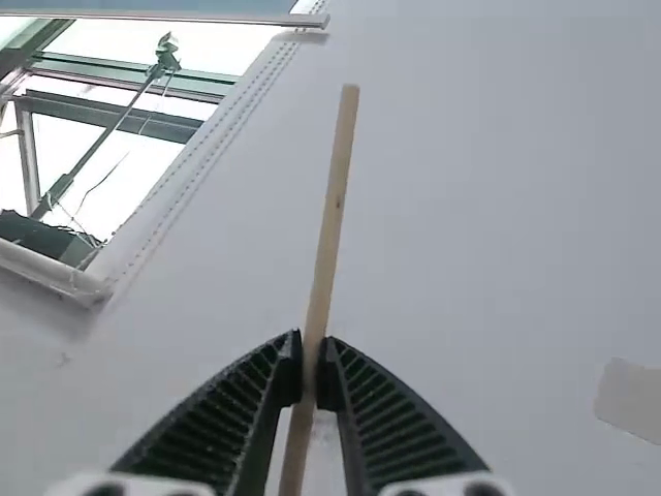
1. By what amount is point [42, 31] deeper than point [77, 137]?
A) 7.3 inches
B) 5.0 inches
A) 7.3 inches
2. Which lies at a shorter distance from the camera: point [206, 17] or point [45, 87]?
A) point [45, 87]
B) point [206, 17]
B) point [206, 17]
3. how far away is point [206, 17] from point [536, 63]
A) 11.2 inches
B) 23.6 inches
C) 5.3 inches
B) 23.6 inches
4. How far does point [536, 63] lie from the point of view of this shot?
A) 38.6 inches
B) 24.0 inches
B) 24.0 inches
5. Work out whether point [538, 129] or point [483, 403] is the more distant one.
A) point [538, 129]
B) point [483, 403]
A) point [538, 129]
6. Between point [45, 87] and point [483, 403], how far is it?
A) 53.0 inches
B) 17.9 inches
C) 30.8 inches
A) 53.0 inches
